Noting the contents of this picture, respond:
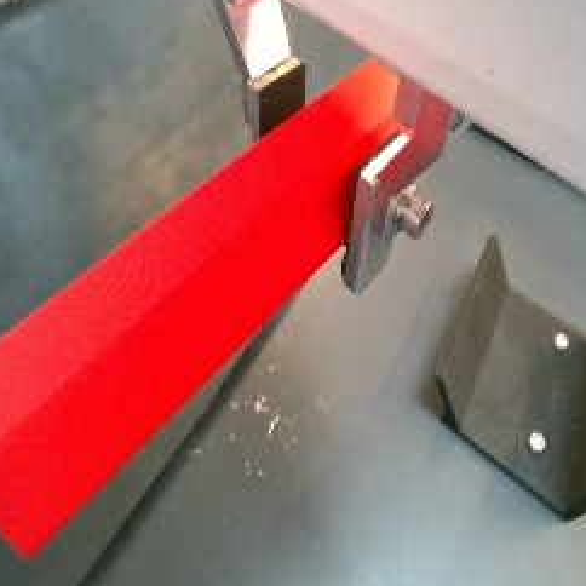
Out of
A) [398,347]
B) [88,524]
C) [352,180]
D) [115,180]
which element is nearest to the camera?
[352,180]

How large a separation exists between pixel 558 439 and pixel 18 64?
375mm

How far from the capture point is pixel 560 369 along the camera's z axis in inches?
11.22

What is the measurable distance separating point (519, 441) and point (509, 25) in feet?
0.833

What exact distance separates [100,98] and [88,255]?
7.3 centimetres

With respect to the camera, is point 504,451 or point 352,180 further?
point 504,451

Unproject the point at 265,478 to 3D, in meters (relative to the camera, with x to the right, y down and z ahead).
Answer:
(-0.018, 0.090, 0.244)

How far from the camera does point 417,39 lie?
73 millimetres

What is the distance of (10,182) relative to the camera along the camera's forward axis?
19.7cm

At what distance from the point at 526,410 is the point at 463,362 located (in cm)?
5.5

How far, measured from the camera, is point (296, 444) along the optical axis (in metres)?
0.255

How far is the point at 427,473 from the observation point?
0.251m

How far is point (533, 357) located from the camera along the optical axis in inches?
11.37

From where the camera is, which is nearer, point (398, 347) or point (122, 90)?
point (122, 90)

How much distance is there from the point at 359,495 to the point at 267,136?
0.619 feet

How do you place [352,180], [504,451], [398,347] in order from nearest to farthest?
[352,180]
[504,451]
[398,347]

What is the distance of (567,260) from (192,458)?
1.153 ft

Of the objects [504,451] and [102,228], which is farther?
[504,451]

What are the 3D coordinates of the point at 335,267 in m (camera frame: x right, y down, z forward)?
(0.037, -0.016, 0.329)

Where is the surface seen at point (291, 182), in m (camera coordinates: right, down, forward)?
(0.000, -0.024, 0.109)

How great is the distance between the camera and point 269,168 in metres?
0.112

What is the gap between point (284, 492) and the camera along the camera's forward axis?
0.787ft

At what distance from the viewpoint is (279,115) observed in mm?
142
